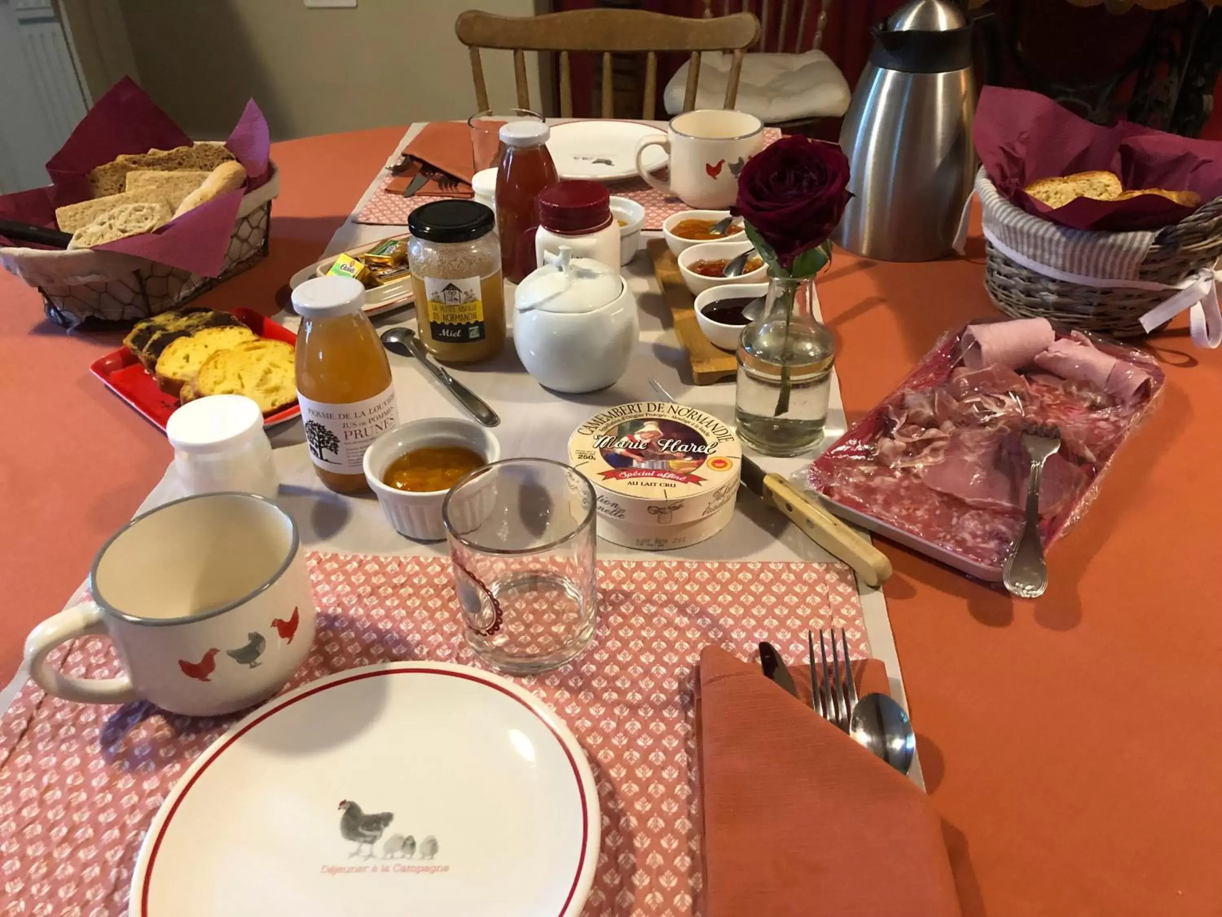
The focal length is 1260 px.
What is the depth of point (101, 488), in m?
0.844
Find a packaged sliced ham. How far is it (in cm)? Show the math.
Position in the image: (976, 439)
Edge pixels: (837, 512), (1152, 361)
Apparent size = √((1152 − 837)² + (512 − 361)²) = 349 px
Actual size ≈ 22.9 cm
Distance = focal length × actual size / apparent size = 1260 × 22.9 / 349 = 82.7 cm
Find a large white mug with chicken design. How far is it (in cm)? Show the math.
Position in the image: (190, 608)
Edge pixels: (31, 676), (304, 559)
Apparent size = √((304 − 31)² + (676 − 559)²) = 297 px
Actual size ≈ 15.7 cm
Distance = focal length × actual size / apparent size = 1260 × 15.7 / 297 = 66.6 cm
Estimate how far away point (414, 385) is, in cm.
94.6
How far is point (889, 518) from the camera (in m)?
0.778
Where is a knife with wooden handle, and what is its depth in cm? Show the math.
Position in the image: (810, 519)
Edge pixels: (649, 382), (886, 577)
Apparent size = √((886 − 649)² + (577 − 382)²) = 307 px
Actual size ≈ 18.9 cm
Distance = focal length × actual size / apparent size = 1260 × 18.9 / 307 = 77.6 cm
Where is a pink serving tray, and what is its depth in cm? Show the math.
Position in the image: (936, 377)
Edge pixels: (816, 492), (1156, 399)
Apparent size = √((1156 − 816)² + (492 − 399)²) = 352 px
Actual size ≈ 23.2 cm
Distance = focal length × actual size / apparent size = 1260 × 23.2 / 352 = 83.0 cm
